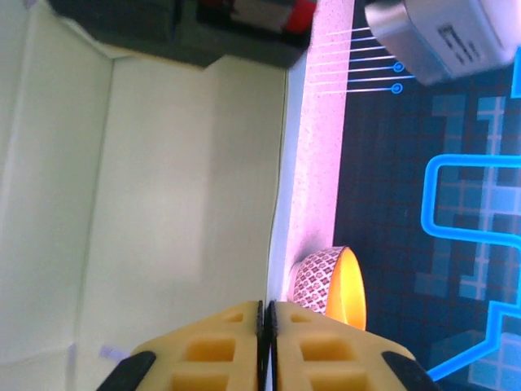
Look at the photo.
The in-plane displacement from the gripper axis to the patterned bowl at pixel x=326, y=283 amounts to 6.9cm to the right and 16.5cm down.
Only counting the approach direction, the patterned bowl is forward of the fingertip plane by 20.5cm.
